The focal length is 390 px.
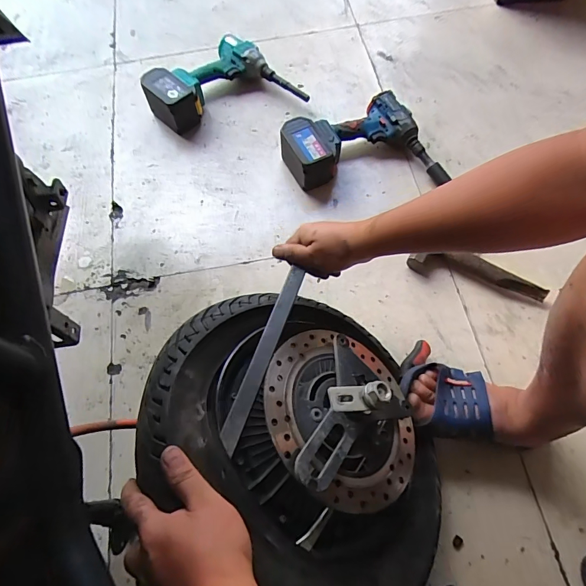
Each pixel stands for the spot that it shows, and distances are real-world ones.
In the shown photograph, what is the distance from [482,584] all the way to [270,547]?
352 mm

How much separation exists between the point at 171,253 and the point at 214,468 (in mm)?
459

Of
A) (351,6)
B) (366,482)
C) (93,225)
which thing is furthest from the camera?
(351,6)

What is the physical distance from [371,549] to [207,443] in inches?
8.27

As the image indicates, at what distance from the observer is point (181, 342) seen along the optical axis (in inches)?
16.33

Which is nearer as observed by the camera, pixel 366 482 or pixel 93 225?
pixel 366 482

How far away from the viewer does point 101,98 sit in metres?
0.851

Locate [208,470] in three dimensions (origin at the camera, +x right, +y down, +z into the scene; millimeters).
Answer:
(-73, 152, 330)

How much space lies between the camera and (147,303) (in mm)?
670

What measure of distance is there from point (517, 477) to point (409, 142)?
0.593 m

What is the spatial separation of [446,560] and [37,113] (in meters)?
1.121

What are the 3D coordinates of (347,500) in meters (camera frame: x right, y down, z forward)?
(0.051, 0.195, 0.363)

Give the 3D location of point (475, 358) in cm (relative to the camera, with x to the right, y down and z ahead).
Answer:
(29.0, 10.4, 61.2)

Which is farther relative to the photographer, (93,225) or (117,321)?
(93,225)

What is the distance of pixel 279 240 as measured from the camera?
712 millimetres

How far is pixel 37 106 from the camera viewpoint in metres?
0.854

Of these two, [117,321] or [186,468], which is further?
[117,321]

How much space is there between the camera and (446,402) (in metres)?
0.508

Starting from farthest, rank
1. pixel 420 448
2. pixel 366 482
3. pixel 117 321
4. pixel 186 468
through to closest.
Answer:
pixel 117 321 > pixel 420 448 > pixel 366 482 > pixel 186 468

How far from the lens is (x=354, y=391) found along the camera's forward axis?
38.7cm

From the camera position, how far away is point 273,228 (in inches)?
28.45

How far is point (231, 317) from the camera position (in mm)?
460

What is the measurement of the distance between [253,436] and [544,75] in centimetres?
96.5
